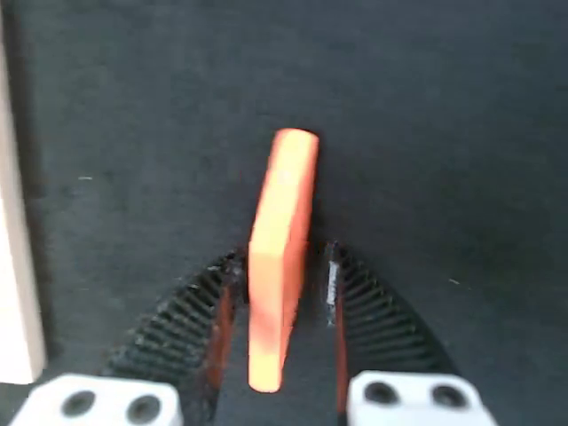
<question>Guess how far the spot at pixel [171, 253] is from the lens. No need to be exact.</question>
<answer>12 cm.</answer>
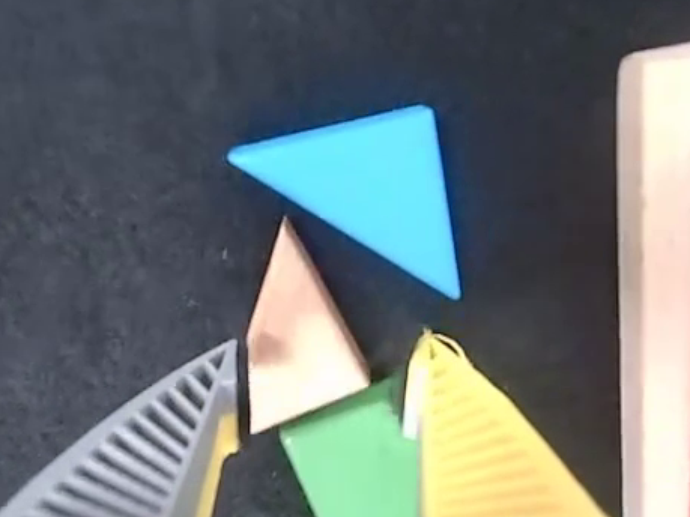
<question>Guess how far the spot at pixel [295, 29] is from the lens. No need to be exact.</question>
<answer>11 cm.</answer>
